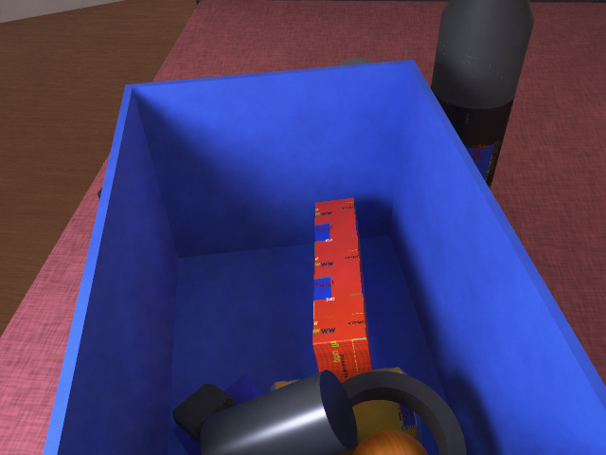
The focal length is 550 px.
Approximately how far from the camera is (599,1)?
3.674 ft

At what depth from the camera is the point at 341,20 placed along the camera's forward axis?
1096 millimetres

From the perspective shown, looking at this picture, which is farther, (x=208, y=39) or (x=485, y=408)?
(x=208, y=39)

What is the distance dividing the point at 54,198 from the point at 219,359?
1848 mm

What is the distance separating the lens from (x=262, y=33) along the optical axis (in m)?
1.063

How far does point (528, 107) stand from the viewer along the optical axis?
842mm

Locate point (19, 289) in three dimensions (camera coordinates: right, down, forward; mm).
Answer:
(-931, 204, 1797)

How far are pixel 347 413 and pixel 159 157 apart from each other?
31.5 cm

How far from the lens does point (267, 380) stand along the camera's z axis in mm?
510

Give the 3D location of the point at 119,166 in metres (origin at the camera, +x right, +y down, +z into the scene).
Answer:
(-0.136, -0.045, 0.407)

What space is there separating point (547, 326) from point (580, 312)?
0.308 meters

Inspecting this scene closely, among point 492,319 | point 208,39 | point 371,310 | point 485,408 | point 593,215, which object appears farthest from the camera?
point 208,39

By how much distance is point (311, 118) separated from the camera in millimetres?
523

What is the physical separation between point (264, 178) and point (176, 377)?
21.3 cm

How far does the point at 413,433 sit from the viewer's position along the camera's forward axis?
406 mm

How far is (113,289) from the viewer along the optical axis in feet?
1.166

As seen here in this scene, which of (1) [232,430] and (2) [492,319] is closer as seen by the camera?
(1) [232,430]

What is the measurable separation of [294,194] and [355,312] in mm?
200

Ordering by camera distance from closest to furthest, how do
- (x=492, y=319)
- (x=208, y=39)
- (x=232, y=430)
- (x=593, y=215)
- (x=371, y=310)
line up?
(x=232, y=430), (x=492, y=319), (x=371, y=310), (x=593, y=215), (x=208, y=39)

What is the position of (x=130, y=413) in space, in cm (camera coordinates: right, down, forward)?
(-11.5, 12.4, 36.4)

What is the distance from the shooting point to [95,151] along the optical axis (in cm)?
235.6

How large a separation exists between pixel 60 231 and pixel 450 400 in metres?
1.826

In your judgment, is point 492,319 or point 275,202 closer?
point 492,319
